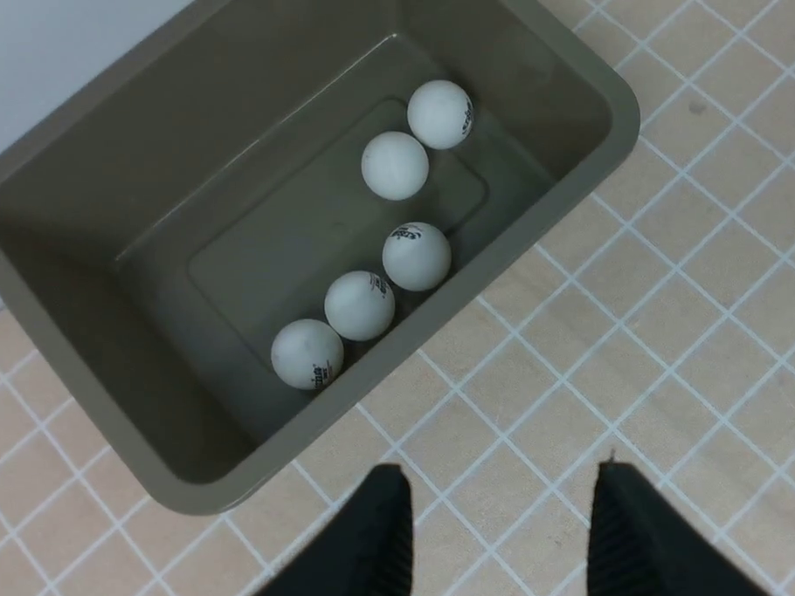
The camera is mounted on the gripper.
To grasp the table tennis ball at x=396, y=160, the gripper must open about 3.9 centimetres.
